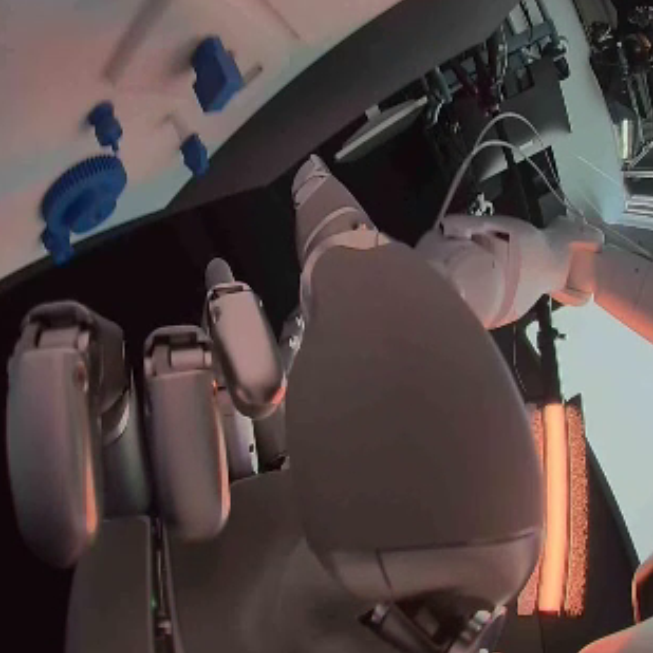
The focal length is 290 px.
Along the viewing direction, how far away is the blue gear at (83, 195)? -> 0.125 m
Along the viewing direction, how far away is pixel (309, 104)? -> 0.311 m
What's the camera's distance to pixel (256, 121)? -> 0.259 m
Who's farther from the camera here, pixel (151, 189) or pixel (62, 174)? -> pixel (151, 189)
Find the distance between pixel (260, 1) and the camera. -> 0.099 m
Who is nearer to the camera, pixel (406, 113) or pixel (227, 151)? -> pixel (227, 151)
